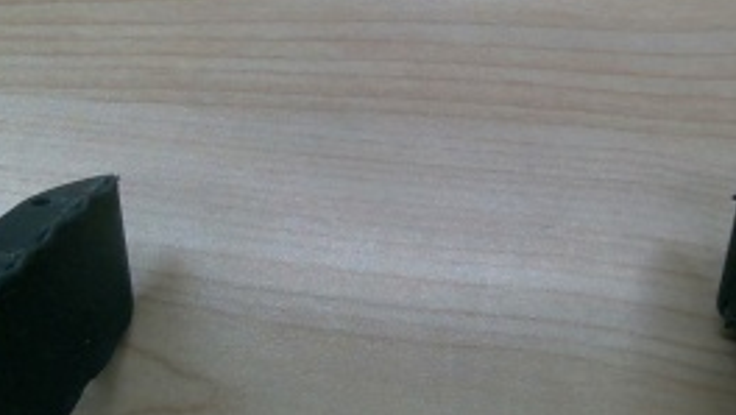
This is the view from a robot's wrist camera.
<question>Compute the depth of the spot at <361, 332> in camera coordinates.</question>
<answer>0.098 m</answer>
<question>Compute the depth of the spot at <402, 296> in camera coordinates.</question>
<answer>0.100 m</answer>
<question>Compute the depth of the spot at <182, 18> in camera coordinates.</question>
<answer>0.122 m</answer>
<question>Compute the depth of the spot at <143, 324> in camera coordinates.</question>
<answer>0.099 m</answer>
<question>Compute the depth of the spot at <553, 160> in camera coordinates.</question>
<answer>0.109 m</answer>
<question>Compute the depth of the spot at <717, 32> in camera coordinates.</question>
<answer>0.119 m</answer>
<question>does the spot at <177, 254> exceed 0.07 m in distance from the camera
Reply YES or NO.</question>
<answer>YES</answer>
